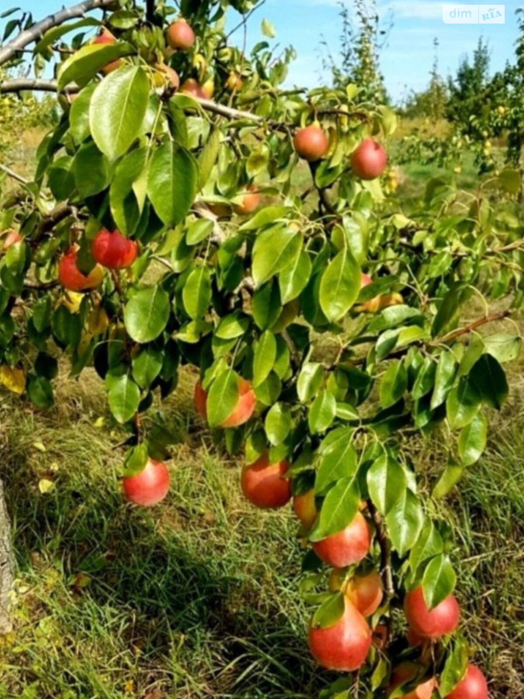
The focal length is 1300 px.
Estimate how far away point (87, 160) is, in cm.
120.7
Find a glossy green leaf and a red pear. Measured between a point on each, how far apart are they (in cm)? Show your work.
Glossy green leaf: at (118, 110), depth ≈ 112.8 cm
Red pear: at (342, 641), depth ≈ 145.8 cm
Difference across the image ≈ 57.8 cm
Depth difference = 145.8 − 112.8 = 33.0 cm
Straight-line distance = √(difference across the image² + depth difference²) = √(57.8² + 33.0²) = 66.6 cm
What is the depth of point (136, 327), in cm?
138.3
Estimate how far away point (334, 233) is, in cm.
132.4
